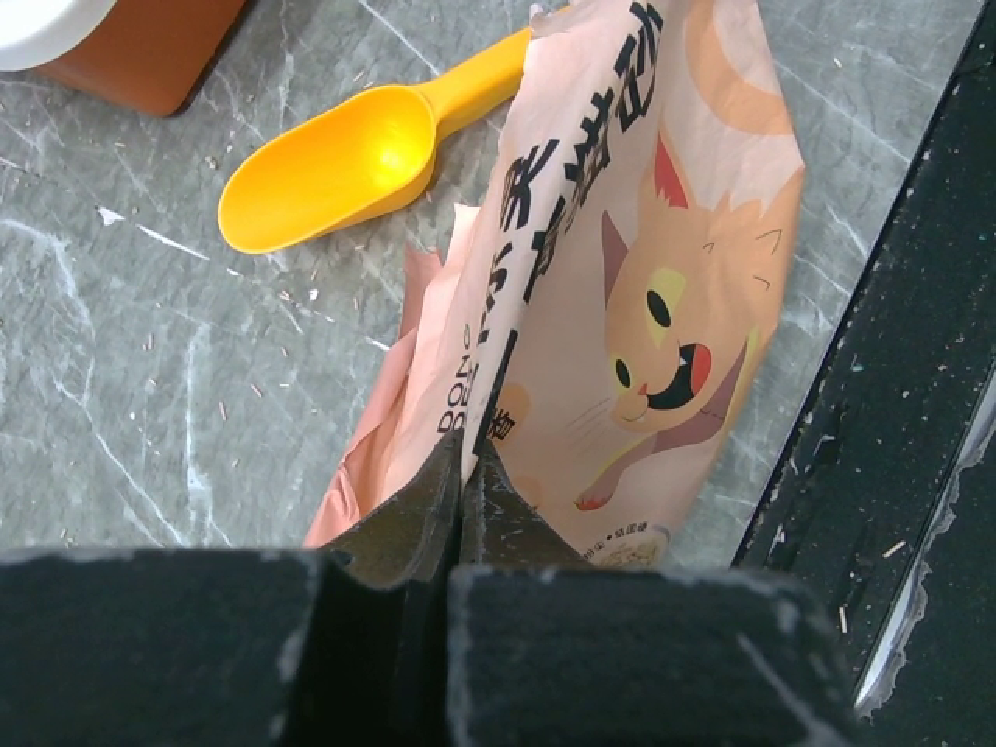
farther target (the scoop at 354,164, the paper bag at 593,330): the scoop
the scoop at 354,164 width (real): 6.2 cm
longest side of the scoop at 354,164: 15.7 cm
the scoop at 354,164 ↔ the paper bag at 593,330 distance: 21.4 cm
